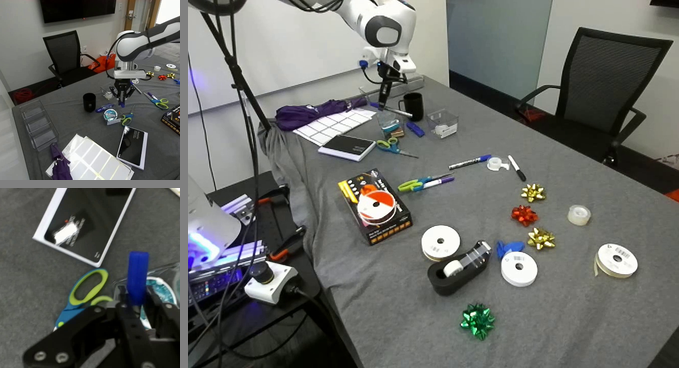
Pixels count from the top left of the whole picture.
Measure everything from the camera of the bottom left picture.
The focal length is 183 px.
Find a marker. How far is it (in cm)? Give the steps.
Position in the image: (138, 273)
Edges: (134, 305), (139, 251)
Size in the image = sqrt((139 - 134)^2 + (305 - 251)^2) = 54 px
Real size ≈ 4.7 cm
Distance from the camera = focal length * real size / size in the image = 183 * 4.7 / 54 = 15.9 cm
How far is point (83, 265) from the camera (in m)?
0.311
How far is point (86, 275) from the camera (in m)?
0.299
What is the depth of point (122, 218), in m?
0.317
